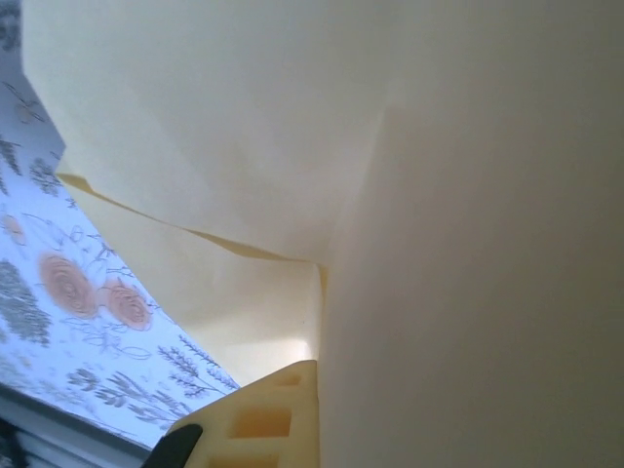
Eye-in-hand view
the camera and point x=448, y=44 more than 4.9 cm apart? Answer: Yes
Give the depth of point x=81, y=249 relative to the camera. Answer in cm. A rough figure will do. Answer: 19 cm
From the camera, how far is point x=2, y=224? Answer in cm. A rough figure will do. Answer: 20 cm
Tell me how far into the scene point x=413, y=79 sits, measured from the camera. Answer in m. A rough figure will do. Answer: 0.10 m
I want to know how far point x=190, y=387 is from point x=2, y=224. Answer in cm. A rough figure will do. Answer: 13 cm
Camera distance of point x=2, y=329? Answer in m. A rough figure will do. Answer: 0.25 m
